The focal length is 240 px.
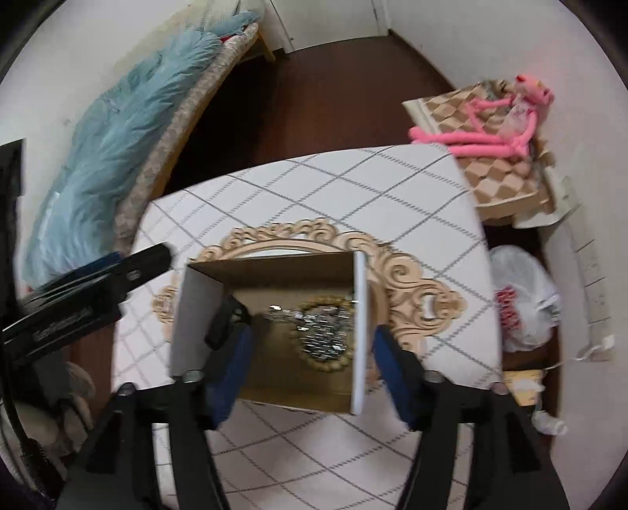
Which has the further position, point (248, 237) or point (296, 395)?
point (248, 237)

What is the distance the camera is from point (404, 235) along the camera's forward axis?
0.25 metres

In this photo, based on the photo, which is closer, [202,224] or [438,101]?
[202,224]

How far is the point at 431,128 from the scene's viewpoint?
55.3 centimetres

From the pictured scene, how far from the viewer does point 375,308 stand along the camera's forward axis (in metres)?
0.23

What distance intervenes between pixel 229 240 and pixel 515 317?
58.0 centimetres

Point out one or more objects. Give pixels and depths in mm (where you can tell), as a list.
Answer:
- white plastic bag (522, 306)
- black band (225, 321)
- pink plush toy (490, 121): 492 mm
- beaded bracelet (325, 362)
- blue duvet (117, 137)
- patterned table (353, 188): 287 mm

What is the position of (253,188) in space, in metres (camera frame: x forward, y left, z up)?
(0.337, 0.086, 0.116)

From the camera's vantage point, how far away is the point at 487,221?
1.570 feet

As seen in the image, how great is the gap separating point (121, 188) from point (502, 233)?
1.07 m

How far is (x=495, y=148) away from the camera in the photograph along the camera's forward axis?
1.494ft

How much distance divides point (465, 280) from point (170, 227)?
0.44 meters

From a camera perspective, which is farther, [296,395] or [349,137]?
[349,137]

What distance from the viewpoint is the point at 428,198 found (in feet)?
0.83

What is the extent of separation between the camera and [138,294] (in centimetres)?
34.4

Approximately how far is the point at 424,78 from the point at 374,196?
4.505 feet

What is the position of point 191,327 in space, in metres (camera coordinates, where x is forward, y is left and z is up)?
(0.230, 0.128, -0.064)

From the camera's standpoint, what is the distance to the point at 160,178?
590 millimetres
